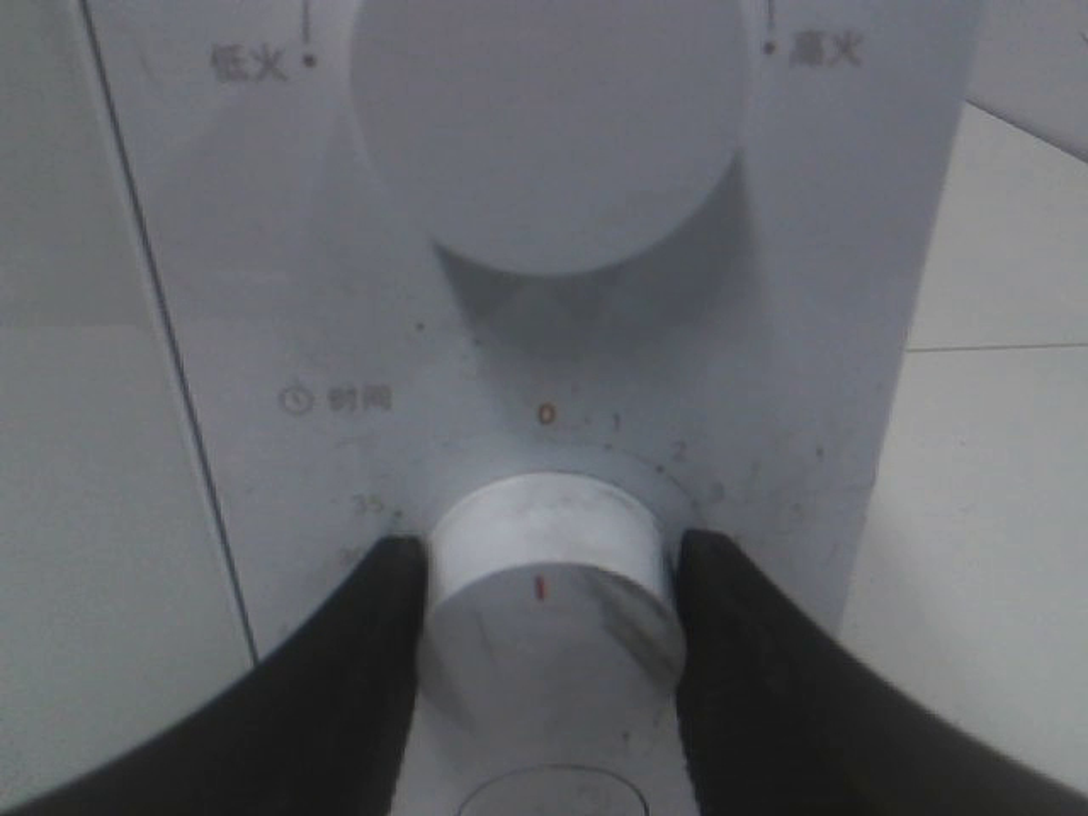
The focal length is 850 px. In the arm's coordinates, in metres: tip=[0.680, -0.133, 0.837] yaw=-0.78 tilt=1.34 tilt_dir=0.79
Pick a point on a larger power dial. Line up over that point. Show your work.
Larger power dial: pixel (553, 119)
Where the gripper would land: (545, 595)
Gap right in the picture ≈ -0.003 m
Gap up in the picture ≈ -0.004 m
Picture right, in the arm's axes = (cos(yaw), sin(yaw)) = (cos(-0.78), sin(-0.78)) = (0.711, -0.703)
Picture up, in the arm's axes = (-sin(yaw), cos(yaw)) = (0.703, 0.711)
Move = gap right × picture right + gap up × picture up = -0.003 × (0.711, -0.703) + (-0.004) × (0.703, 0.711) = (-0.005, -0.001) m
Target = tip + move = (0.680, -0.133) + (-0.005, -0.001) = (0.675, -0.134) m
Distance to move = √((-0.005)² + (-0.001)²) = 0.005 m
Lined up to begin with (within 0.02 m)? 0.005 < 0.02, so yes
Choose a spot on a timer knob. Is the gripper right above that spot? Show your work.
Timer knob: pixel (544, 595)
Where the gripper would land: (545, 595)
Gap right in the picture ≈ -0.001 m
Gap up in the picture ≈ -0.009 m
Picture right, in the arm's axes = (cos(yaw), sin(yaw)) = (cos(-0.78), sin(-0.78)) = (0.711, -0.703)
Picture up, in the arm's axes = (-sin(yaw), cos(yaw)) = (0.703, 0.711)
Move = gap right × picture right + gap up × picture up = -0.001 × (0.711, -0.703) + (-0.009) × (0.703, 0.711) = (-0.007, -0.006) m
Target = tip + move = (0.680, -0.133) + (-0.007, -0.006) = (0.673, -0.139) m
Distance to move = √((-0.007)² + (-0.006)²) = 0.009 m
Lined up (within 0.02 m)? 0.009 < 0.02, so yes
